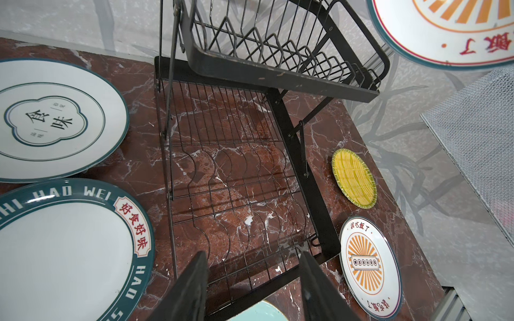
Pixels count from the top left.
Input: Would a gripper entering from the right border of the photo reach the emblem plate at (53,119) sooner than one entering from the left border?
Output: no
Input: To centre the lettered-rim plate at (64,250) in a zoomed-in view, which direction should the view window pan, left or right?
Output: left
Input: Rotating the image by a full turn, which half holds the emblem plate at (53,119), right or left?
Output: left
